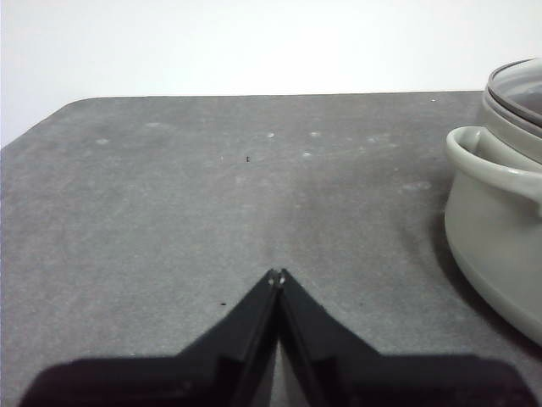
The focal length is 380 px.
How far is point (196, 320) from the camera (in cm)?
27.2
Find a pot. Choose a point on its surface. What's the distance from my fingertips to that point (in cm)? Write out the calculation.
Where the fingertips would meet: pixel (277, 281), depth ≈ 13.3 cm
Pot: pixel (494, 207), depth ≈ 23.3 cm
Ahead = object depth − fingertip depth = 23.3 − 13.3 = 10.0 cm
Right of the fingertips ≈ 13.0 cm
Down from the fingertips ≈ -2.5 cm
Straight-line distance = √(ahead² + right² + down²) = √(10.0² + 13.0² + (-2.5)²) = 16.6 cm
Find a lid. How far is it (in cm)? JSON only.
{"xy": [514, 85], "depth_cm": 28.2}
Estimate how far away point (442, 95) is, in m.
0.706
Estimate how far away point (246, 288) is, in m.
0.298
